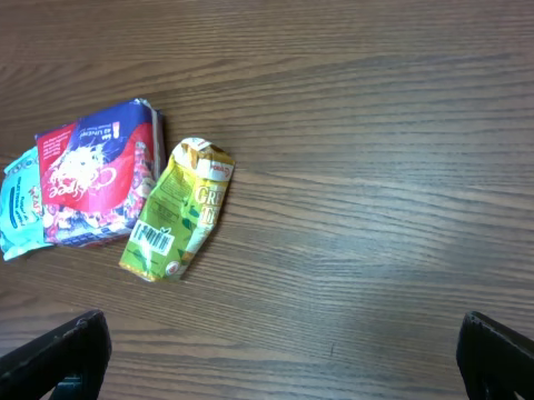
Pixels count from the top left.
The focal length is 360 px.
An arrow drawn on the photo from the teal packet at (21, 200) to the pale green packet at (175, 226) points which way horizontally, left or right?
Right.
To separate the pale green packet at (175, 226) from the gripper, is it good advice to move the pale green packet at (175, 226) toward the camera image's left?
Yes.
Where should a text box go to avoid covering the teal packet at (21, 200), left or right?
Right.
